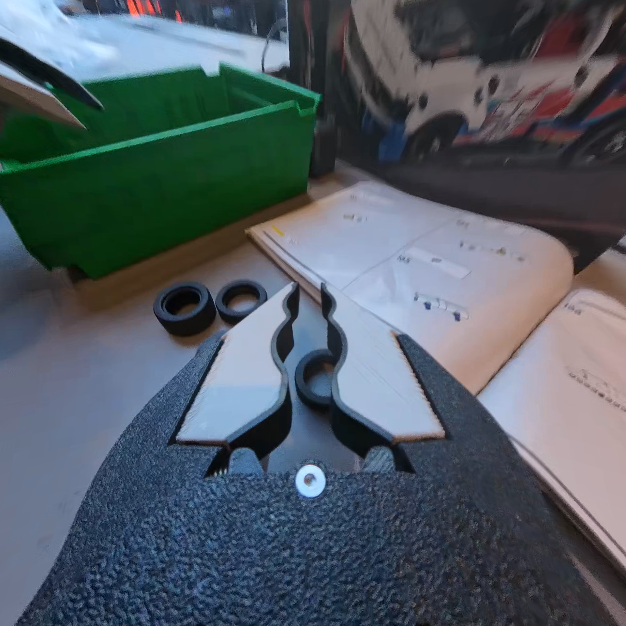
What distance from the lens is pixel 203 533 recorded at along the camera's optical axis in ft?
0.146

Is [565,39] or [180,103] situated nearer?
[565,39]

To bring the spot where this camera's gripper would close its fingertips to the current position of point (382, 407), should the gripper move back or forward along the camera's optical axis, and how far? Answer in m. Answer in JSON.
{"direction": "back", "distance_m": 0.082}

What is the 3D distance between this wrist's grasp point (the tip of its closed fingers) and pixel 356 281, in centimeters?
8.0

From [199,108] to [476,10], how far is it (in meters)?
0.340

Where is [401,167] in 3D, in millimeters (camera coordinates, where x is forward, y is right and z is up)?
(344, 116, 191)

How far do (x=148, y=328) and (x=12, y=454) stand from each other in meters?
0.105

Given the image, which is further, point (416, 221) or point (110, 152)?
point (416, 221)

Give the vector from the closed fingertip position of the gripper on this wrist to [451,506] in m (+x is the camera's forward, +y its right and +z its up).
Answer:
(-0.105, 0.026, -0.050)

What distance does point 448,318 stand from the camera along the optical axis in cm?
18.3

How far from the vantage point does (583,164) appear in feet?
0.718

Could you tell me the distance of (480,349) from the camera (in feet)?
0.579

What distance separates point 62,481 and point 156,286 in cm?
15.6

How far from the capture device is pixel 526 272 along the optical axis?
212 mm

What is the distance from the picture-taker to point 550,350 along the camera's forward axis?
18.9 centimetres

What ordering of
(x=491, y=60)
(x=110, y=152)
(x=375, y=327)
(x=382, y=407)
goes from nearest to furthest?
(x=382, y=407)
(x=375, y=327)
(x=110, y=152)
(x=491, y=60)

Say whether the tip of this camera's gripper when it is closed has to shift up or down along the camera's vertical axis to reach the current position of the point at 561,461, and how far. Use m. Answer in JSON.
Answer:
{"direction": "down", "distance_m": 0.092}

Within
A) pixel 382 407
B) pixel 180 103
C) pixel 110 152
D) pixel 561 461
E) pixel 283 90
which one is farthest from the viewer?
pixel 180 103

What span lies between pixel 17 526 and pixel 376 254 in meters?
0.292

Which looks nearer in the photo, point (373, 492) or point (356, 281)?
point (373, 492)

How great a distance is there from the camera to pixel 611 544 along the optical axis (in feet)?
0.394

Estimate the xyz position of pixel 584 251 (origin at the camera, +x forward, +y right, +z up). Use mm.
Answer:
(244, 253, 57)

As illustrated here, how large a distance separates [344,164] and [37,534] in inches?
19.02

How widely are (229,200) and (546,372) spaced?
0.316 m

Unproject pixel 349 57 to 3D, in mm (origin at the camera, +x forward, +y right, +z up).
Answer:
(323, 45, 314)

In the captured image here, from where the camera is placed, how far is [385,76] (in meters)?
0.303

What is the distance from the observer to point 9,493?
148 mm
